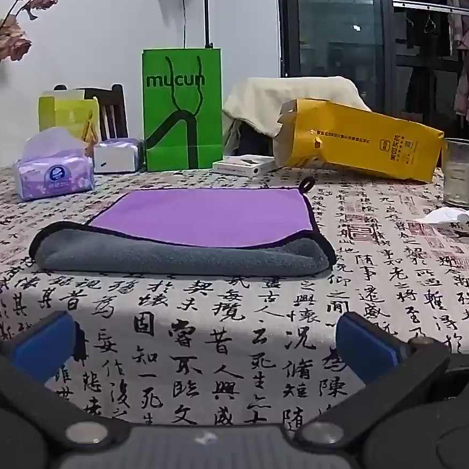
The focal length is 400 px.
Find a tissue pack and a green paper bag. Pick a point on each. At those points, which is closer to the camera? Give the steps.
Tissue pack: at (54, 165), depth ≈ 66.6 cm
Green paper bag: at (180, 80), depth ≈ 84.0 cm
Depths: 66.6 < 84.0
Closer to the camera: tissue pack
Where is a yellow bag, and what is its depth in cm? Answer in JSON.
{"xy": [333, 133], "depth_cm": 69.5}
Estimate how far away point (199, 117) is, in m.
0.872
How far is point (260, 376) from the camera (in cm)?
28.6
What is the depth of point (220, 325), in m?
0.289
